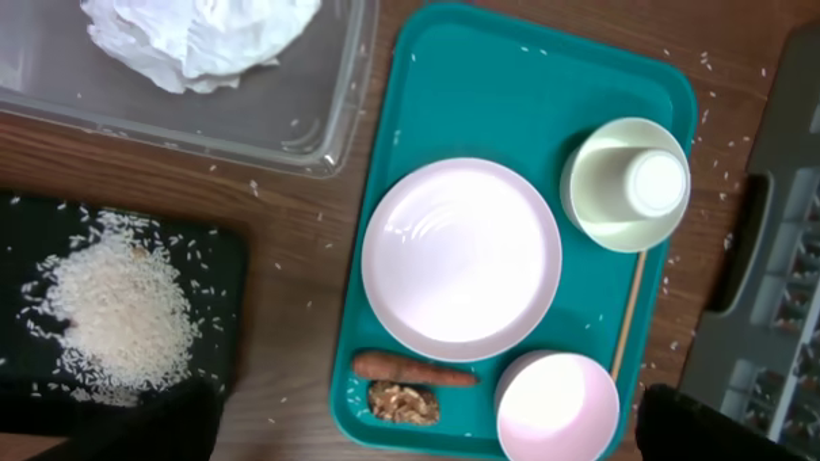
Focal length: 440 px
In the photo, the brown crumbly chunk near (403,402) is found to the left of the gripper.
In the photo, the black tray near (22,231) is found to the left of the gripper.
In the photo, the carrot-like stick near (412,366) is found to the left of the gripper.
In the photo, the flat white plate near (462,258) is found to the right of the gripper.
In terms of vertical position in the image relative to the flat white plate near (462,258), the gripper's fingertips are further down.
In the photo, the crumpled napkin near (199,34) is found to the left of the gripper.
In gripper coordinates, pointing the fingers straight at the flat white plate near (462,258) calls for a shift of 3.1 cm to the right and 12.3 cm down.
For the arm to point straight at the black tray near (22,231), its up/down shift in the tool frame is 7.5 cm down.
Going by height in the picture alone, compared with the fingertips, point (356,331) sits higher.
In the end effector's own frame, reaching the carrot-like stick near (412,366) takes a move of 1.6 cm to the left, 20.5 cm down and 24.3 cm forward.
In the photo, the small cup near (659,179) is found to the right of the gripper.
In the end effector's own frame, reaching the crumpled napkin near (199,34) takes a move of 17.1 cm to the left, 7.0 cm up and 28.9 cm forward.
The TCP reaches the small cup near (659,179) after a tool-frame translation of 18.3 cm to the right, 3.5 cm down and 26.6 cm forward.
